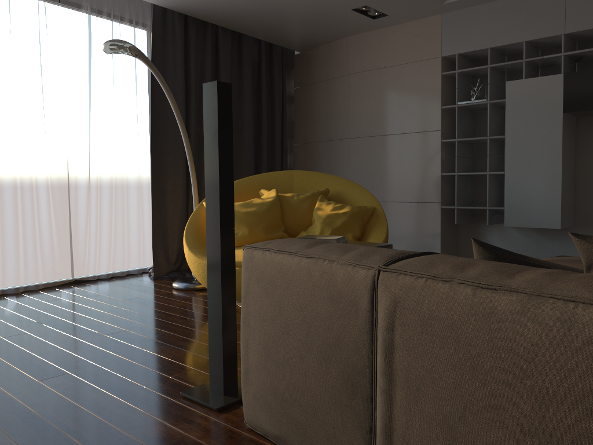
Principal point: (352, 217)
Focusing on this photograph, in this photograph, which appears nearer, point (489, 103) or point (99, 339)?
point (99, 339)

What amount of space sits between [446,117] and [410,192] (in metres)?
0.81

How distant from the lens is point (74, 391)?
2148 mm

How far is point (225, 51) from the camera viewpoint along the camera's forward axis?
540 cm

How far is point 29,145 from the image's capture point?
4.18 metres

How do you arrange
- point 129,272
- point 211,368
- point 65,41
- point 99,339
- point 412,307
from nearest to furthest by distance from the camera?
point 412,307, point 211,368, point 99,339, point 65,41, point 129,272

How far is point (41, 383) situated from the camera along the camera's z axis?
7.35 feet

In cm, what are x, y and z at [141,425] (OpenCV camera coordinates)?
(-76, 75, 183)

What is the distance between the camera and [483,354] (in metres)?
1.00

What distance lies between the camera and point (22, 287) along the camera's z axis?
4184mm

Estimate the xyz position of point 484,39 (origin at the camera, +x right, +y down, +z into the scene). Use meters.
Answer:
(1.19, -1.61, 4.60)

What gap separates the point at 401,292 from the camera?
1.18 meters

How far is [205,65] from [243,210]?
2189mm

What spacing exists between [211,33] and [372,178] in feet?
7.47

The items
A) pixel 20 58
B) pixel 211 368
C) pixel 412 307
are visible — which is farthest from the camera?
pixel 20 58

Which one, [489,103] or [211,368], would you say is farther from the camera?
[489,103]

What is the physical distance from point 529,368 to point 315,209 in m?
3.06

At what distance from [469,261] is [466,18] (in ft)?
13.3

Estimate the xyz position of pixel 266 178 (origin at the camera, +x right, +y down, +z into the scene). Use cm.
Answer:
(-73, -33, 434)

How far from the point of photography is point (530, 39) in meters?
4.34

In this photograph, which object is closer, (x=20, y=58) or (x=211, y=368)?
(x=211, y=368)

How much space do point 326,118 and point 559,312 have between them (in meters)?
5.22

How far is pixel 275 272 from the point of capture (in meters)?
1.58
